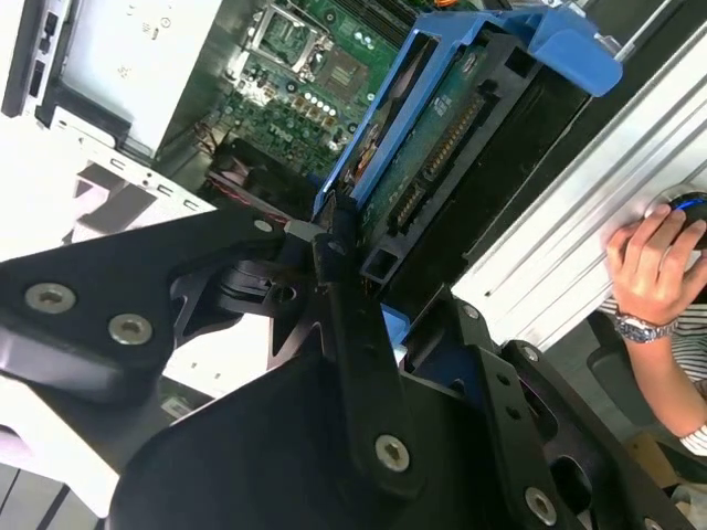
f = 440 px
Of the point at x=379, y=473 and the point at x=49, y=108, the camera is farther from the point at x=49, y=108.
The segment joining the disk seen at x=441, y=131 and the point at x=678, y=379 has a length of 73.0cm.
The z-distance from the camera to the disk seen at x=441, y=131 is 11.7cm.
